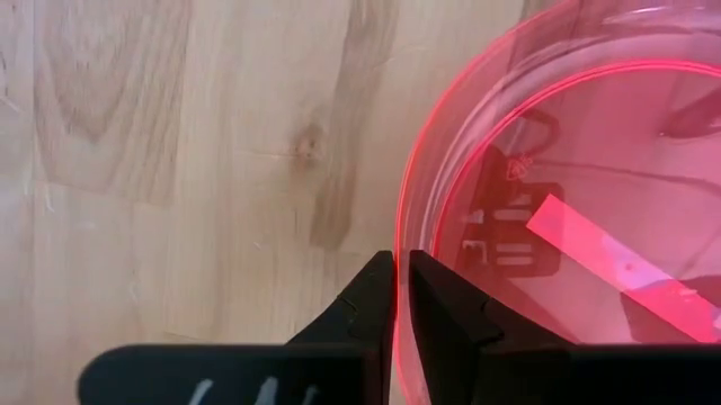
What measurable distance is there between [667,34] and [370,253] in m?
0.116

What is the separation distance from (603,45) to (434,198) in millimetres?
71

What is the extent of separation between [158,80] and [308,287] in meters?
0.085

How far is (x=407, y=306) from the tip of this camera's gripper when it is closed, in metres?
0.020

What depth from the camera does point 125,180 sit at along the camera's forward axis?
12.4 cm

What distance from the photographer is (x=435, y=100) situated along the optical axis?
0.116m

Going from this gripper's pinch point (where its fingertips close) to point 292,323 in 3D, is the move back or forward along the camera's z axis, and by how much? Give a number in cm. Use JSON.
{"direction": "forward", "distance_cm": 2.3}

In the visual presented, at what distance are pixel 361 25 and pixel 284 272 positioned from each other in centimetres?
8.6

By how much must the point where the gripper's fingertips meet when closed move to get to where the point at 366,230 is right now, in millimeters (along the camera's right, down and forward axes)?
(-9, -11, 15)

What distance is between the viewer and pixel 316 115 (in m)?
0.118

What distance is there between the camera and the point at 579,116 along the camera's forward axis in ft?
0.386

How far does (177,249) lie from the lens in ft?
0.421

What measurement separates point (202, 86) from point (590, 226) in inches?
5.44

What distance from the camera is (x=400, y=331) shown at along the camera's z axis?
0.410 feet

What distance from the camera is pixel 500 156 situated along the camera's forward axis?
121mm

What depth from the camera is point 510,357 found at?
45 mm

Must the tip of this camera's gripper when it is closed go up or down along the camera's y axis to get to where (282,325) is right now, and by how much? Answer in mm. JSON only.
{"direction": "down", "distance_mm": 25}

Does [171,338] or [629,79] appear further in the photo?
[171,338]

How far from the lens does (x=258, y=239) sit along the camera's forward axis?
0.416ft

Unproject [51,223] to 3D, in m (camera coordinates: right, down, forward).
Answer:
(-0.111, 0.006, 0.128)

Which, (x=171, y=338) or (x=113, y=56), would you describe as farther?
(x=171, y=338)

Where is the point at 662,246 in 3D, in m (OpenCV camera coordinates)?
(0.103, 0.014, 0.124)

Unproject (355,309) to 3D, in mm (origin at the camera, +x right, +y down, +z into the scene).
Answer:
(-2, 19, 68)
